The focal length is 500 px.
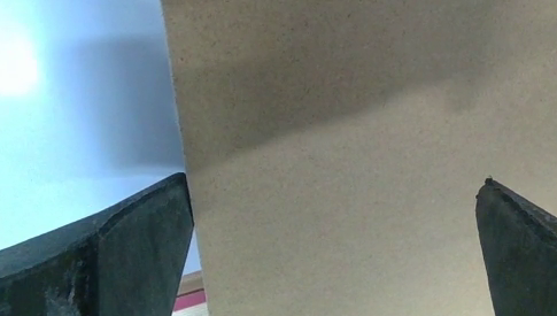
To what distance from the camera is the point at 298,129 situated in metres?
0.146

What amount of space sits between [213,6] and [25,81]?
0.194ft

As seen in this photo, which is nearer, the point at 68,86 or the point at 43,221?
the point at 68,86

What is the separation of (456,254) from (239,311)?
0.335 feet

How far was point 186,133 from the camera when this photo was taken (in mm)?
137

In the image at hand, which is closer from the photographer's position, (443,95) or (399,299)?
(443,95)

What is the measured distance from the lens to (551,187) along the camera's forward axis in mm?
215

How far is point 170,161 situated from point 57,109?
0.037 metres

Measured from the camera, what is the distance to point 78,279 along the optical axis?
9.2 centimetres

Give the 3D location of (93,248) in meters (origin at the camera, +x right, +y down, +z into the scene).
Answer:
(-0.033, 0.016, 0.097)

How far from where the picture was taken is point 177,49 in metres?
0.122

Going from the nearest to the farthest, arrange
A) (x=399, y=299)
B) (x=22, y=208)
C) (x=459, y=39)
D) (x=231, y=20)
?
(x=231, y=20) < (x=459, y=39) < (x=22, y=208) < (x=399, y=299)

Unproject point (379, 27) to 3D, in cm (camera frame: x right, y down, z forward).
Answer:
(2.8, -3.6, 13.3)

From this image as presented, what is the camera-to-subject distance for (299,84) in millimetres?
137

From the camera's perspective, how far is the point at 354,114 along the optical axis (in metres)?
0.149

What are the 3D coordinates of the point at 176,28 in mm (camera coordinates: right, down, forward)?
(-23, -30, 118)

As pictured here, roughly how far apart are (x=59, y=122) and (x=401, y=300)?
0.164 metres

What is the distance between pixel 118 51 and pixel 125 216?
0.173 feet

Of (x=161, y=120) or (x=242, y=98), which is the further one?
(x=161, y=120)

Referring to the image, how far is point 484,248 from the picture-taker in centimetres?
13.5

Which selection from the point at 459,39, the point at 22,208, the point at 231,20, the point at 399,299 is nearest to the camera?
the point at 231,20

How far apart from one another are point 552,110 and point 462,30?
0.221 feet

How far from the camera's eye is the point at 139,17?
0.449 feet
